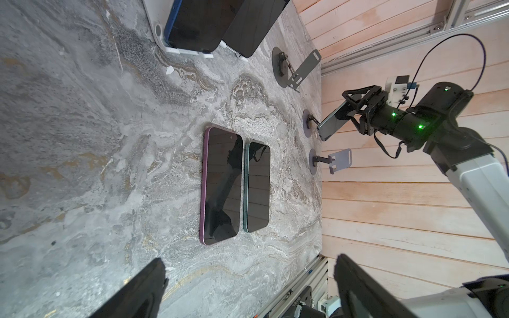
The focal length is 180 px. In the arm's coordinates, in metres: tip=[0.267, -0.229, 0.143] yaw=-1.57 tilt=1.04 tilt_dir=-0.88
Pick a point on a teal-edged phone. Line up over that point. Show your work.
Teal-edged phone: at (257, 166)
Going straight down, the gripper lands at: (138, 231)
Error right in the image: about 0.185 m
Error up in the image: about 0.074 m
Image right, in the arm's axes = (cos(yaw), sin(yaw)) = (cos(-1.57), sin(-1.57)) = (0.001, -1.000)
Image up, in the arm's axes = (-sin(yaw), cos(yaw)) = (1.000, 0.001)
Move = error right * image right + error up * image up = 0.185 * (0.001, -1.000) + 0.074 * (1.000, 0.001) = (0.074, -0.185) m
New position = tip + move = (0.267, -0.229) + (0.074, -0.185) = (0.341, -0.414) m
Distance to move = sqrt(0.074^2 + (-0.185)^2) = 0.199 m
Already lined up (within 0.02 m)? 0.199 >= 0.02, so no
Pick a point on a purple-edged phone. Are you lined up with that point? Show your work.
Purple-edged phone: at (220, 217)
Going straight down, the gripper lands at: (138, 231)
Error right in the image: about 0.100 m
Error up in the image: about 0.000 m
Image right, in the arm's axes = (cos(yaw), sin(yaw)) = (cos(-1.57), sin(-1.57)) = (0.001, -1.000)
Image up, in the arm's axes = (-sin(yaw), cos(yaw)) = (1.000, 0.001)
Move = error right * image right + error up * image up = 0.100 * (0.001, -1.000) + 0.000 * (1.000, 0.001) = (0.000, -0.100) m
New position = tip + move = (0.267, -0.229) + (0.000, -0.100) = (0.267, -0.329) m
Distance to move = sqrt(0.000^2 + (-0.100)^2) = 0.100 m
Lined up (within 0.02 m)? 0.100 >= 0.02, so no
